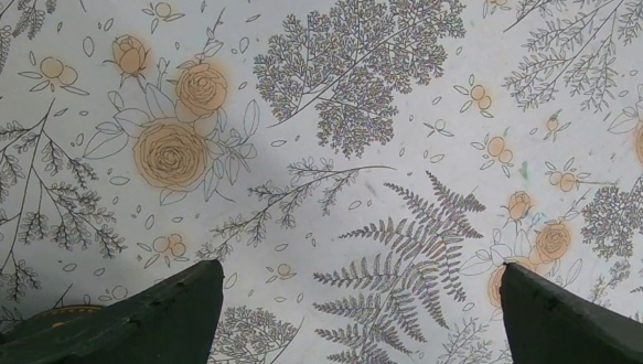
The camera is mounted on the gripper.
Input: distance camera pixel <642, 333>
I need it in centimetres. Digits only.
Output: 8.1
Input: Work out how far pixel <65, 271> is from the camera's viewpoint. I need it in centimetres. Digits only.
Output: 27.5
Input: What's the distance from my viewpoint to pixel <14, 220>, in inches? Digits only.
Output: 10.5
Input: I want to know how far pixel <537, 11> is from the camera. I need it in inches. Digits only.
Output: 11.5
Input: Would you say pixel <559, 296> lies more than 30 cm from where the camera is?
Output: no
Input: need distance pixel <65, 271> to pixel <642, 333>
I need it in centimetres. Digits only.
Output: 28.1
